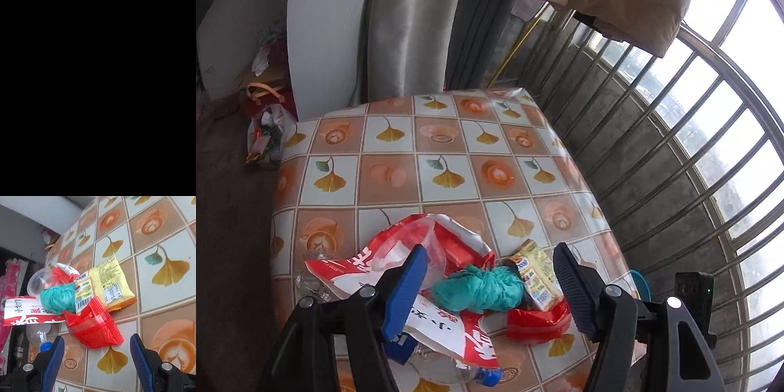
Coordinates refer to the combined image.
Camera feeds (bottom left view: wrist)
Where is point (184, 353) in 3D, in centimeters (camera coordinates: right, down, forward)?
(8.4, 5.6, 11.7)

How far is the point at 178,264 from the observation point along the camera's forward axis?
15.6 centimetres

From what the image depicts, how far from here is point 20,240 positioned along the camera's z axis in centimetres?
182.6

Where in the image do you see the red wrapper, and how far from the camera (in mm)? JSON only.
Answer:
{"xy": [95, 329], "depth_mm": 180}

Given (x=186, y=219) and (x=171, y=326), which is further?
(x=186, y=219)

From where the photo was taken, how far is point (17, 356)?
5.979 ft

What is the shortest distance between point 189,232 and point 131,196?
0.214 metres

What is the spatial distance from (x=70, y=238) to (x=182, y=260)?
1.295 feet

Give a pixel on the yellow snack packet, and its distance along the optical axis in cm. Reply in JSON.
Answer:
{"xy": [109, 285], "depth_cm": 21.1}

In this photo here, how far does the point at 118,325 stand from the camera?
0.652ft

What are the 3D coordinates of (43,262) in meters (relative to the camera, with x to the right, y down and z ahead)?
(-0.878, -0.522, 2.252)

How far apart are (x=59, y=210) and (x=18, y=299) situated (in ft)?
2.596

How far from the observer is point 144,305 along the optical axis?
177 millimetres

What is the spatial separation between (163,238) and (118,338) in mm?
151

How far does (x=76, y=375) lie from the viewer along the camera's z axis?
0.722ft

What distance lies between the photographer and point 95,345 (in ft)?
0.621

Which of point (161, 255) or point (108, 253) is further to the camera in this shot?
point (108, 253)

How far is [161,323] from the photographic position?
15.0cm

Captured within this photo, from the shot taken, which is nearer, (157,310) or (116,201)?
(157,310)
